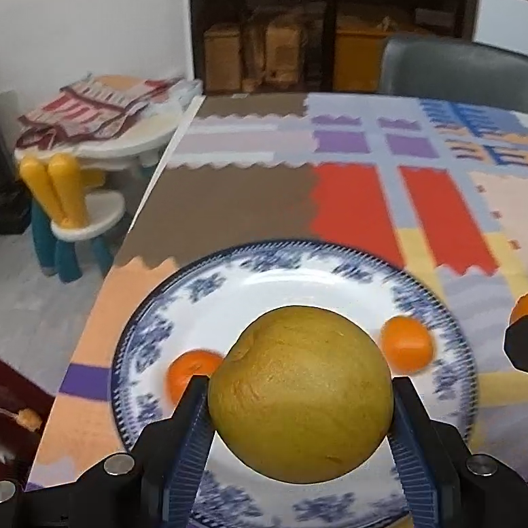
The big yellow fruit near (298,395) is approximately 4.4 centimeters in width.
Weighing the blue-and-white plate near (204,306) against the orange near (408,350) for camera distance, the nearer is the orange.
The distance from the camera to the big yellow fruit near (298,395) is 9.0 centimeters.
